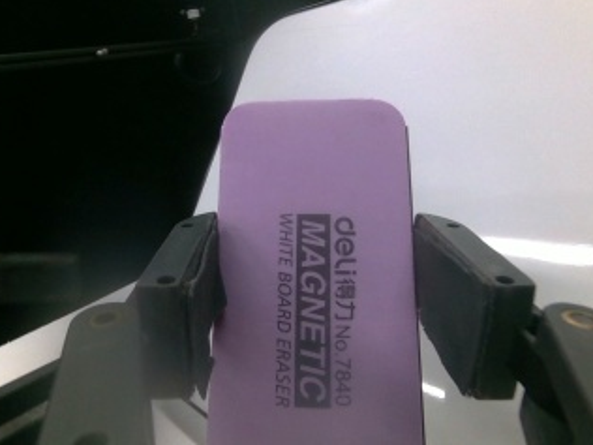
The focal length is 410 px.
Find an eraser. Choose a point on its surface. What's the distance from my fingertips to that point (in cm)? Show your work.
Where the fingertips would meet: pixel (310, 250), depth ≈ 11.2 cm
Eraser: pixel (316, 378), depth ≈ 9.1 cm
Forward = object depth - fingertip depth = 9.1 - 11.2 = -2.1 cm
Right of the fingertips ≈ 0.0 cm
Down from the fingertips ≈ 2.7 cm
Straight-line distance = sqrt(forward^2 + right^2 + down^2) = sqrt((-2.1)^2 + 0.0^2 + 2.7^2) = 3.4 cm
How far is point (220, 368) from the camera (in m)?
0.089
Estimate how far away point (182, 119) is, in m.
1.325
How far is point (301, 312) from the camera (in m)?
0.093
